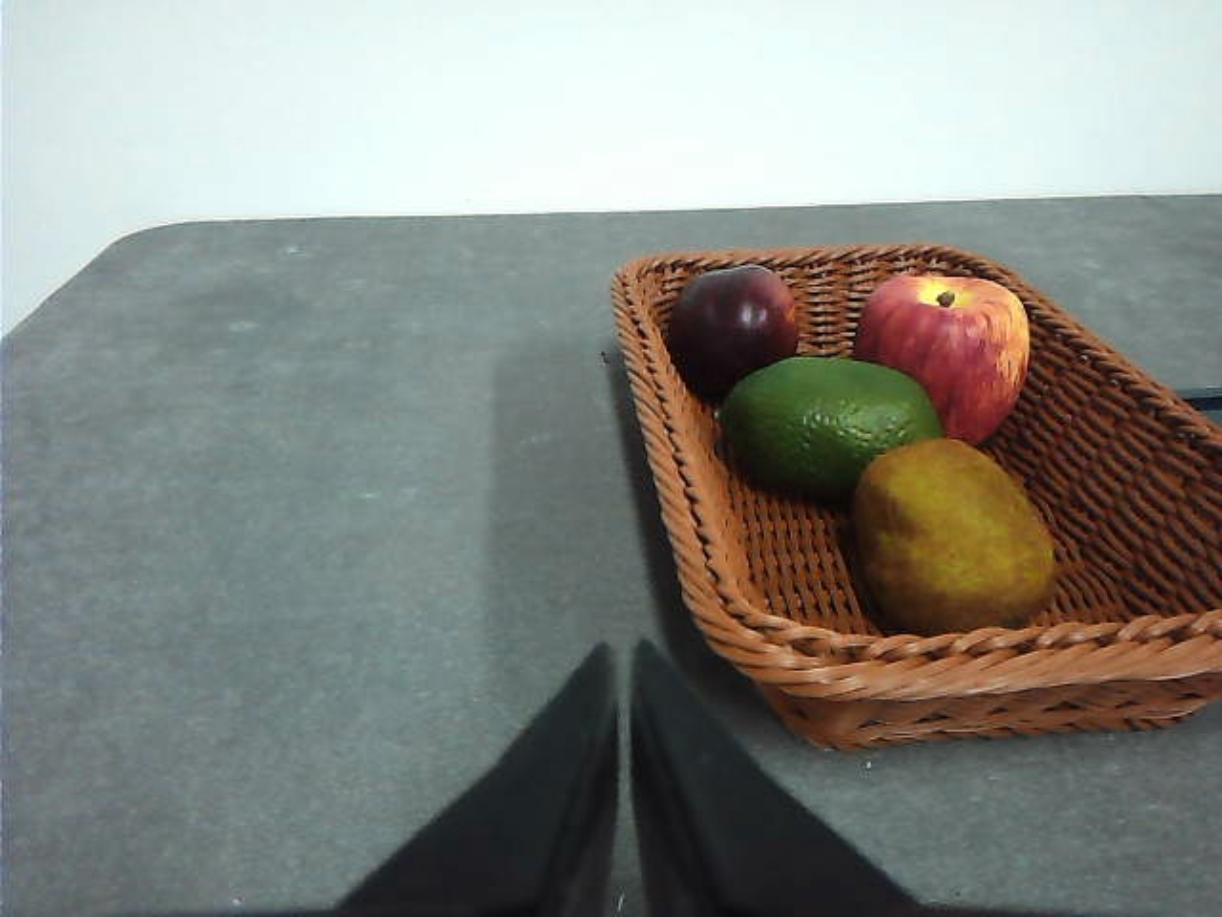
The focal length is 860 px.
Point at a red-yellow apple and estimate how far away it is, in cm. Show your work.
Location: (946, 344)
Edge pixels: (884, 280), (1018, 397)
Apparent size = √((1018 − 884)² + (397 − 280)²) = 178 px
True size ≈ 7.2 cm
Depth = focal length × true size ÷ apparent size = 860 × 7.2 ÷ 178 = 34.8 cm
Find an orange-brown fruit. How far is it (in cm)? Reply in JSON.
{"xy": [949, 535], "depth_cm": 26.1}
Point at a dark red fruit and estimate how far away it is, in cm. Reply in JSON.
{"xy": [732, 325], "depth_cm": 38.1}
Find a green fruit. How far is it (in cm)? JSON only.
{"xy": [829, 419], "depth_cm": 31.5}
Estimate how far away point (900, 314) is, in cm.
35.2
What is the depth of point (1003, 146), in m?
0.734
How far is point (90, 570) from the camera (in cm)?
32.2
